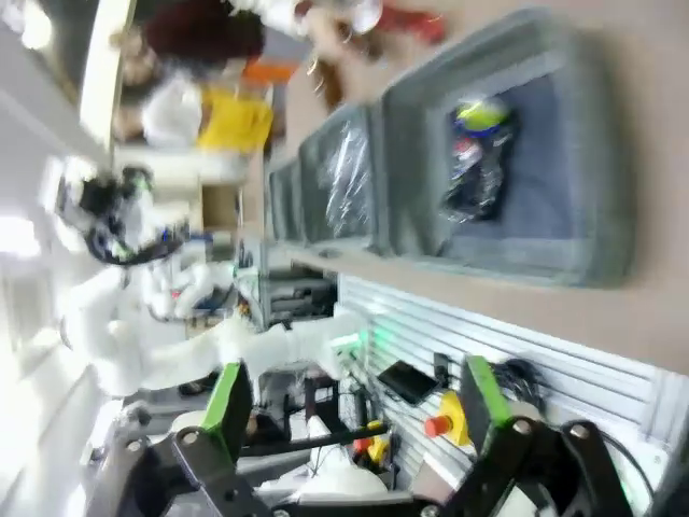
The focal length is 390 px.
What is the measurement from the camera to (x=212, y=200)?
2.80 metres

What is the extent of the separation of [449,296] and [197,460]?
0.46 metres

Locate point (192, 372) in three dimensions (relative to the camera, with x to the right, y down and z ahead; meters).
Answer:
(-0.384, 0.266, 0.903)

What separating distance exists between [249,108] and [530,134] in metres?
2.58

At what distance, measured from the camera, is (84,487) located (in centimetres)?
243.5

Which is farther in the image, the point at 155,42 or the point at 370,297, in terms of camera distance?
the point at 155,42

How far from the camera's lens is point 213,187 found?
2801 millimetres

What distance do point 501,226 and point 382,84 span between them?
0.37 m

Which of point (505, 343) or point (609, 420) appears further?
point (505, 343)

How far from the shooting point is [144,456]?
0.308 feet

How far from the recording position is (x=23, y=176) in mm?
2214

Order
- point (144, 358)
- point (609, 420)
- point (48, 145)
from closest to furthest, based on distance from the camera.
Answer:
point (609, 420) → point (144, 358) → point (48, 145)

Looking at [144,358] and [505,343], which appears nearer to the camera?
[505,343]

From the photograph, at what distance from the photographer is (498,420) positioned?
0.357ft

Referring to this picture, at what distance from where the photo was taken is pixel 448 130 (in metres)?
0.46

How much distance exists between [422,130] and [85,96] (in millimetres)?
5339

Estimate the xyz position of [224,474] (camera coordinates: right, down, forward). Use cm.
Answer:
(-3.3, 5.7, 9.3)

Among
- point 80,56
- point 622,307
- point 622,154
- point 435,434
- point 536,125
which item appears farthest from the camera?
point 80,56

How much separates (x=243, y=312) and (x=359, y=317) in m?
1.98

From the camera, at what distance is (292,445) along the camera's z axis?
2.229ft

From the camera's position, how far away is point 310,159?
77.5cm

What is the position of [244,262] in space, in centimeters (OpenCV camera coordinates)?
(-75.4, -2.6, 286.1)

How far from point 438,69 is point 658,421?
0.49 m
